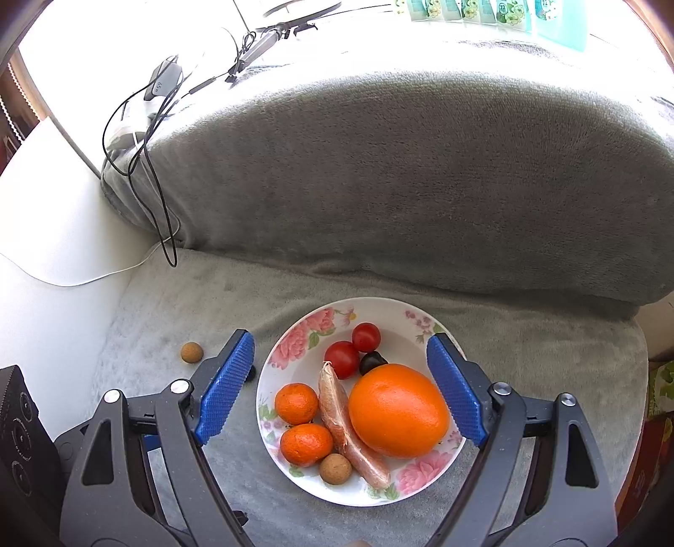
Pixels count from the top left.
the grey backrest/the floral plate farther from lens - The floral plate
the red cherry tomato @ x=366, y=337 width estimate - 2.4 cm
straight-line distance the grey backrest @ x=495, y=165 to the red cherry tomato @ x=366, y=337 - 15.7 cm
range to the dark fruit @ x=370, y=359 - 20.2 cm
